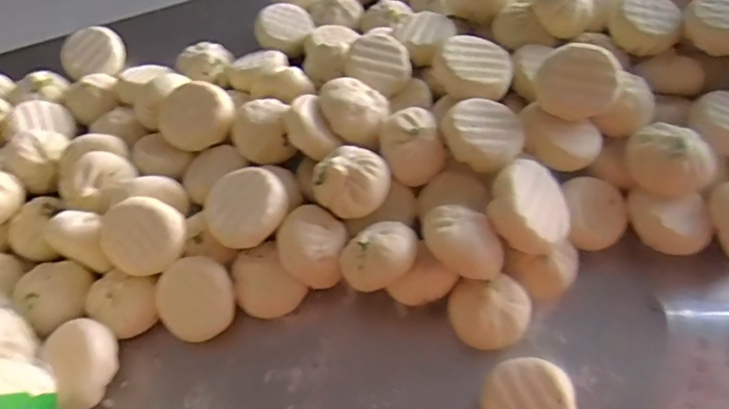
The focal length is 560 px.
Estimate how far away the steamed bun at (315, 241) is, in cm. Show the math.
Edge pixels: (311, 204), (311, 288)
Actual size ≈ 8.2 cm
Size in the image = 288 - 204 = 84 px
Distance from the camera = focal length × actual size / size in the image = 560 × 8.2 / 84 = 54.7 cm
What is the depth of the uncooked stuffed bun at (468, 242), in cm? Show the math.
Edge pixels: (425, 242), (500, 242)
Actual size ≈ 6.9 cm
Size in the image = 500 - 425 = 75 px
Distance from the camera = focal length × actual size / size in the image = 560 × 6.9 / 75 = 51.5 cm
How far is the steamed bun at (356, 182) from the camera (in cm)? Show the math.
Edge pixels: (312, 182), (391, 182)
Actual size ≈ 7.7 cm
Size in the image = 391 - 312 = 79 px
Distance from the camera = focal length × actual size / size in the image = 560 × 7.7 / 79 = 54.6 cm
